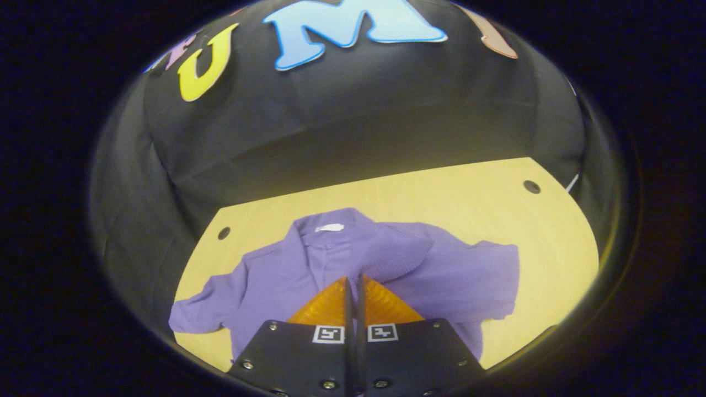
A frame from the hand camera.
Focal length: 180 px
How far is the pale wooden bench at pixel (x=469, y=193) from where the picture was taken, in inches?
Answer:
13.3 inches
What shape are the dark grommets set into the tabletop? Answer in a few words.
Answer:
Round
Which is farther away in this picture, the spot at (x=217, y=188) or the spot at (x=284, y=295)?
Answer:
the spot at (x=217, y=188)
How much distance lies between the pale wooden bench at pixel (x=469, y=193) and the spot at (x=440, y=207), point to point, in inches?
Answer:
3.5 inches
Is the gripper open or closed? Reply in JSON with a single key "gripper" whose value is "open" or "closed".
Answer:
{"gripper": "closed"}
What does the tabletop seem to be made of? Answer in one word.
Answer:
Wood
